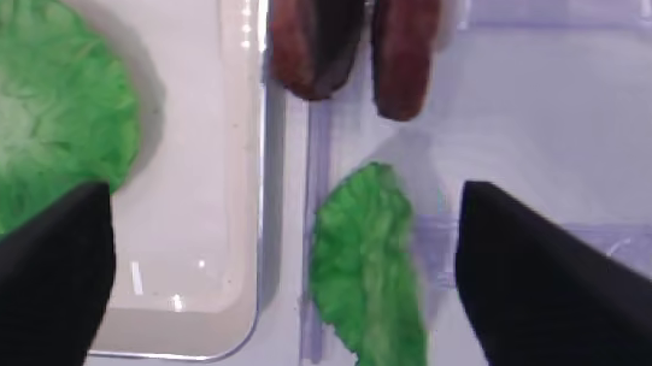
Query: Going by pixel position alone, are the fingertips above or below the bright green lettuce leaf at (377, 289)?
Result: above
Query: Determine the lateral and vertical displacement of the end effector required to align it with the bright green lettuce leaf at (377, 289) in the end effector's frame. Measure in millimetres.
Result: right 36, down 83
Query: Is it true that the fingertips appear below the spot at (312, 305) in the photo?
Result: no
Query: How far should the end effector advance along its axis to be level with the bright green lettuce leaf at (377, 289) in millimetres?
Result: 79
